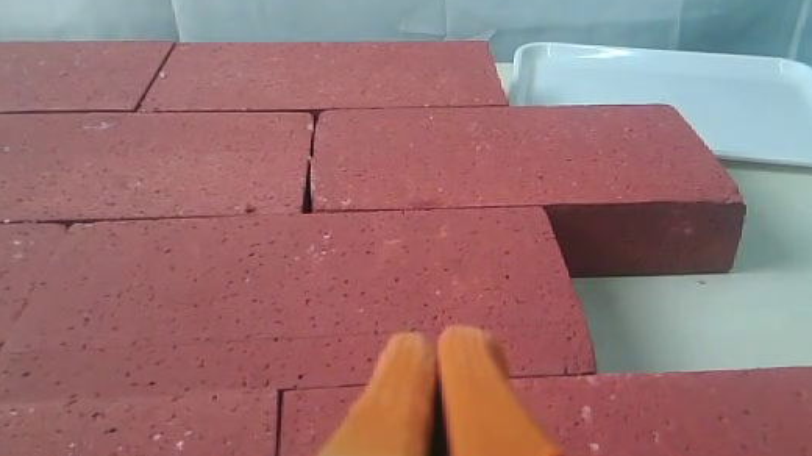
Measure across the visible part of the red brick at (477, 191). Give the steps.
Actual span ≈ 23.1 cm
Edges: (313, 191), (737, 191)
Span in pixels = 737 - 313 = 424 px
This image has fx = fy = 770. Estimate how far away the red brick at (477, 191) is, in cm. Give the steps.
Depth = focal length · actual span / span in pixels = 770 · 23.1 / 424 = 42.0 cm
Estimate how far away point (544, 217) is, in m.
0.391
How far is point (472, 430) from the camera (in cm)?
8.6
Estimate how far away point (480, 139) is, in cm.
46.0
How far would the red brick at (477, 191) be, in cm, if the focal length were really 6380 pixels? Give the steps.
Depth = focal length · actual span / span in pixels = 6380 · 23.1 / 424 = 347.6 cm
